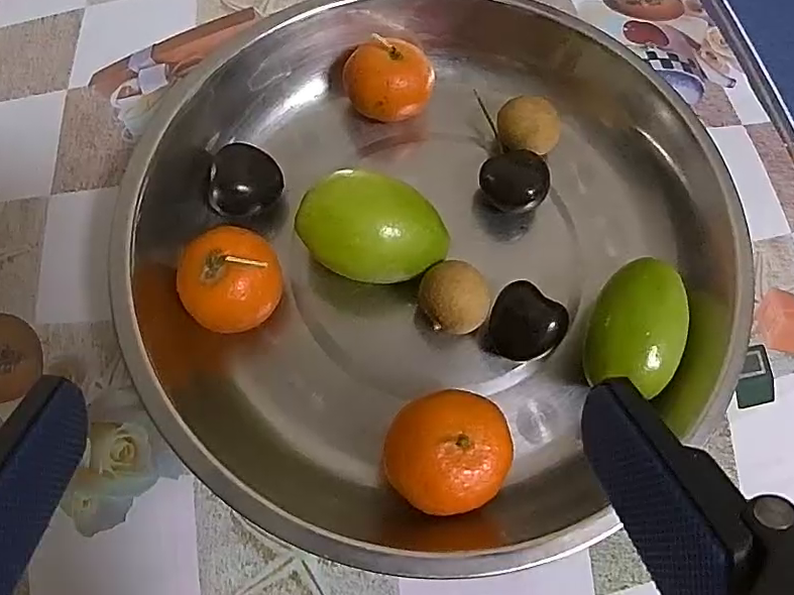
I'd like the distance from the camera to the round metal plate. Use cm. 20.9
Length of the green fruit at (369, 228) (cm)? 5.4
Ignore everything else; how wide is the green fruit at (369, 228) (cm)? 3.8
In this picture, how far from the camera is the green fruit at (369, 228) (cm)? 20.9
